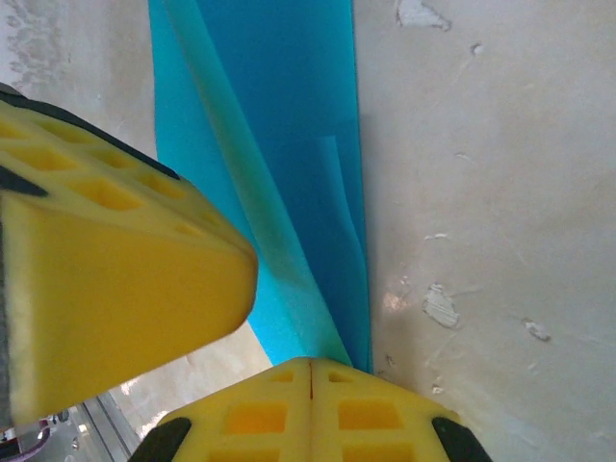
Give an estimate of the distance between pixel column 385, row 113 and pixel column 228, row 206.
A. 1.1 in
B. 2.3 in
B. 2.3 in
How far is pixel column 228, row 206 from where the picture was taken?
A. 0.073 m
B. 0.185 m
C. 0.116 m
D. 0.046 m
C. 0.116 m
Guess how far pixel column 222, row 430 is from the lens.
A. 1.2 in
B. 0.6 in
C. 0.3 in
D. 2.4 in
D. 2.4 in
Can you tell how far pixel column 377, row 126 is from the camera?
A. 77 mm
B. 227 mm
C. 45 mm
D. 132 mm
A. 77 mm
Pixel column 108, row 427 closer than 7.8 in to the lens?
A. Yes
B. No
B. No
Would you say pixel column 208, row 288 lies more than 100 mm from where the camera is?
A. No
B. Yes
A. No
